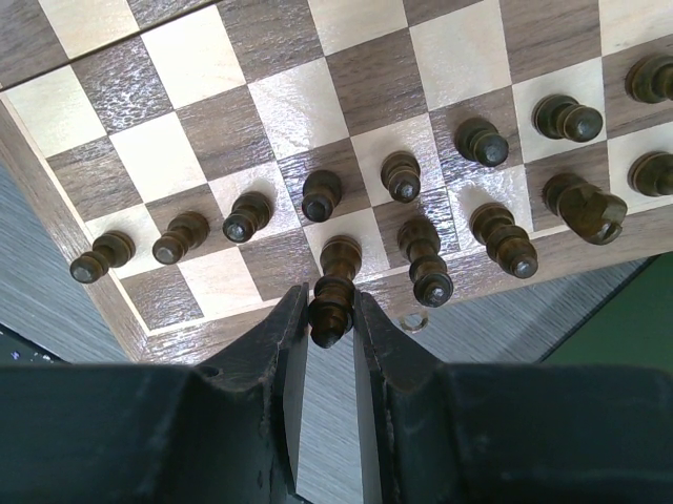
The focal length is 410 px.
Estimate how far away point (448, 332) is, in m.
0.22
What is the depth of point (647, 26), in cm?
13.6
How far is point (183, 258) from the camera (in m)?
0.18
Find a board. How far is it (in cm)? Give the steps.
Position in the image: (148, 110)
Endpoints: (17, 181), (626, 181)
Size in pixels = 626 - 17 = 609 px
Real size ~ 24.8 cm
Distance from the camera = focal length * real size / size in pixels = 410 * 24.8 / 609 = 16.7 cm
